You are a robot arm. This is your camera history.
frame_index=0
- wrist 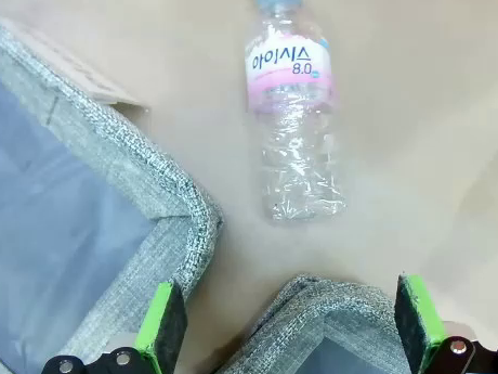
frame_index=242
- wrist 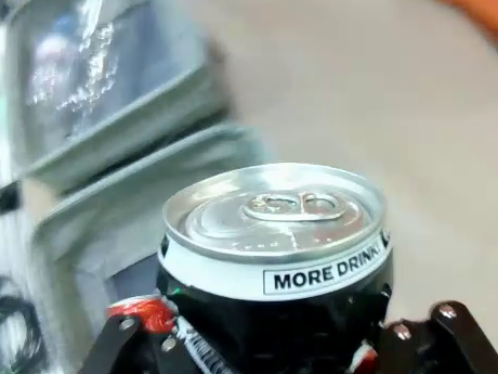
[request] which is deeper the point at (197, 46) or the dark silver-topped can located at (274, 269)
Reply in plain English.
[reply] It would be the point at (197, 46).
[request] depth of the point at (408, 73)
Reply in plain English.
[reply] Roughly 39.9cm.
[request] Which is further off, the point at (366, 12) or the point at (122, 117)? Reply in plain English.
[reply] I'd go with the point at (366, 12).
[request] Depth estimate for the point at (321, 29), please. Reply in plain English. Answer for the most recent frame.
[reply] It's roughly 44.6cm from the lens.
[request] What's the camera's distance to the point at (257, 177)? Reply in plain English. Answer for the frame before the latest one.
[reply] Close to 26.4cm.
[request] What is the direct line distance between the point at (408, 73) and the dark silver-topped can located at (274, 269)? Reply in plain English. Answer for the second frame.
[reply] Approximately 38.1cm.
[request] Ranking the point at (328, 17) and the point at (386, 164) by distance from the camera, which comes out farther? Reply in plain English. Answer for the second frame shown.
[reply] It's the point at (328, 17).
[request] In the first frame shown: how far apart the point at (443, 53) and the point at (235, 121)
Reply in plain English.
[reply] Just about 18.4cm.
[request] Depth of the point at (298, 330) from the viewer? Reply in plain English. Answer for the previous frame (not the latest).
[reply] About 17.3cm.
